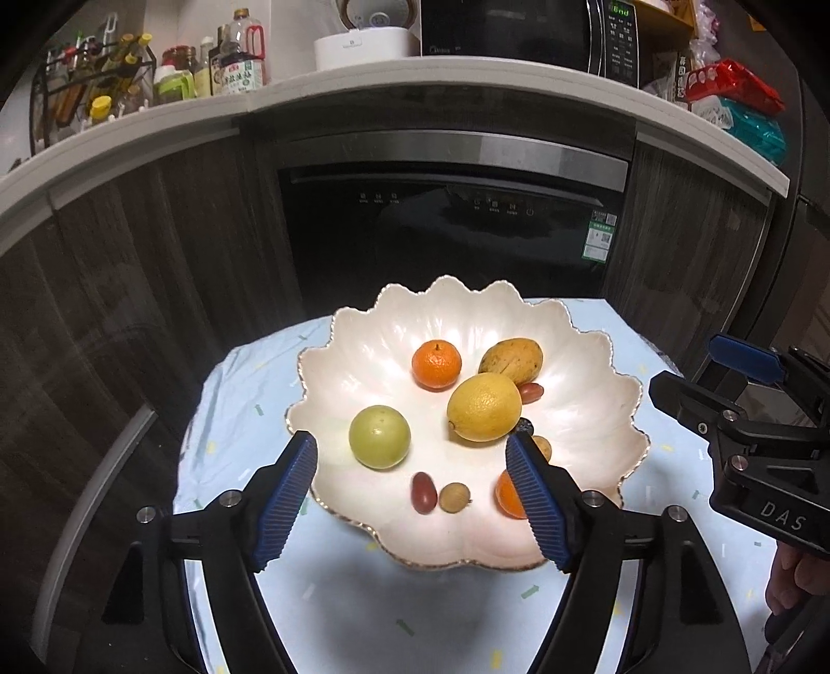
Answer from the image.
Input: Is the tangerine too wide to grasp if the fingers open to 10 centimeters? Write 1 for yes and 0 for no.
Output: 0
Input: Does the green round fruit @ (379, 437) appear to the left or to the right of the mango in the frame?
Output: Left.
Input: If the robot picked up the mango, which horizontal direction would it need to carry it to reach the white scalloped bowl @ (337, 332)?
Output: Left.
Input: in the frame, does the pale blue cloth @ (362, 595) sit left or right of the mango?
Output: Left.
